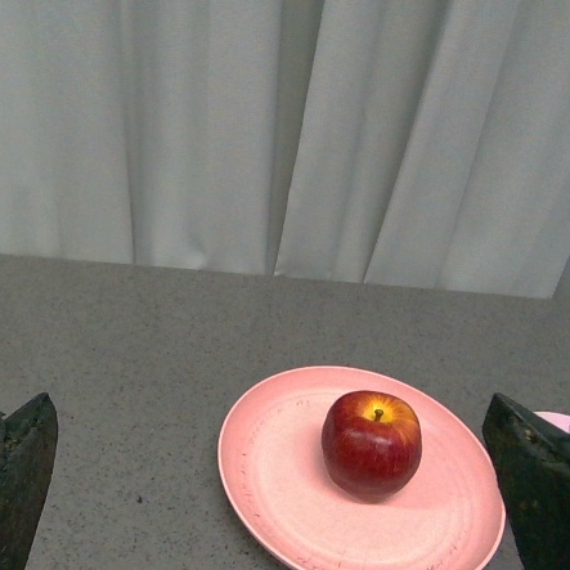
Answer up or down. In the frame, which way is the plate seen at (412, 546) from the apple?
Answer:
down
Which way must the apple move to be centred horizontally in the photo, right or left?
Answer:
left
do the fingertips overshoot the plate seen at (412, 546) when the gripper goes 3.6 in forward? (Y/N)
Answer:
N
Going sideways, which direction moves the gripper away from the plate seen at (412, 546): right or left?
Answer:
left
